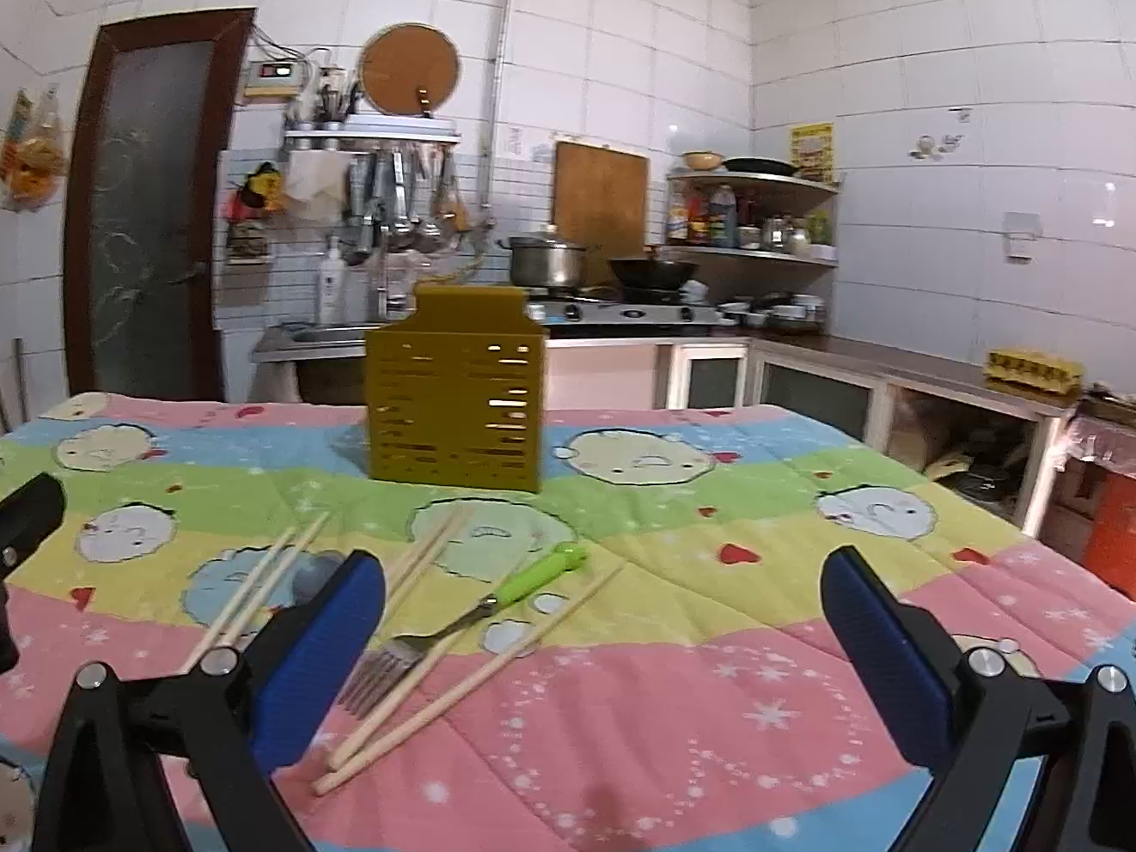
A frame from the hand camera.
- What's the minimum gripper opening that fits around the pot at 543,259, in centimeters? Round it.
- 23 centimeters
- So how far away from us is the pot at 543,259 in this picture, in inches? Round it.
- 61 inches
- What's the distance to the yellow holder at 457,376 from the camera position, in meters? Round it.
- 0.42 meters
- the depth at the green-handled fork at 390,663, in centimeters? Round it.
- 21 centimeters
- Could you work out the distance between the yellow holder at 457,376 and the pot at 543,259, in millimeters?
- 1194 millimeters
